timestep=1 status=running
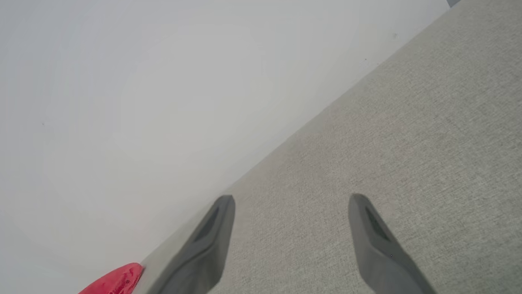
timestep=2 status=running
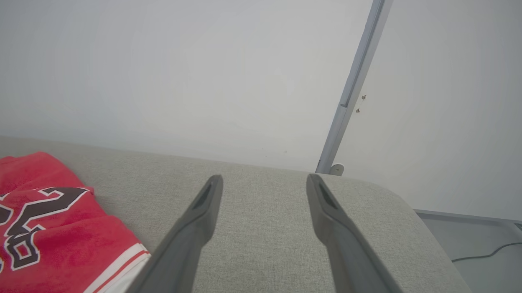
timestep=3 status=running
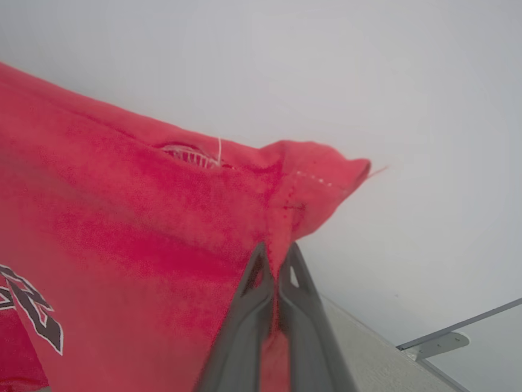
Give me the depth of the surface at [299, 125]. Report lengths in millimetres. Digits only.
403

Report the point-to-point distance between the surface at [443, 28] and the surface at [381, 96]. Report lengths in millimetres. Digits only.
86

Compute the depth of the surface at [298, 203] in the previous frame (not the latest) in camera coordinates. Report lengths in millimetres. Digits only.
342

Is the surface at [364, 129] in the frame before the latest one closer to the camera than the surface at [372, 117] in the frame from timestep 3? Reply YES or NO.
NO

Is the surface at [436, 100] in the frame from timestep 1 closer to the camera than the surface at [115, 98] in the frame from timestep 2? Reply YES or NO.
YES

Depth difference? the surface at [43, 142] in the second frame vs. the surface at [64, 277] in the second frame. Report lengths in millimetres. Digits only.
227

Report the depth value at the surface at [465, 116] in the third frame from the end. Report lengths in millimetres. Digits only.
201

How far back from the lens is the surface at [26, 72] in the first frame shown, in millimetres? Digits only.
596

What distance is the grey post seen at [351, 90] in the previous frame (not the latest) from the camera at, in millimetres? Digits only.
516

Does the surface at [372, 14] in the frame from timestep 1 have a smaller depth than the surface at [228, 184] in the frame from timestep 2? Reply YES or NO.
NO

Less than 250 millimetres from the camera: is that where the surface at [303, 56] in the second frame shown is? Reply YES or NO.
NO

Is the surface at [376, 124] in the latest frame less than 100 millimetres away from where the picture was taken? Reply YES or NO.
NO

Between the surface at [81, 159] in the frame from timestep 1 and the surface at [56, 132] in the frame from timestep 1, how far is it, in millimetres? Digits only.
76

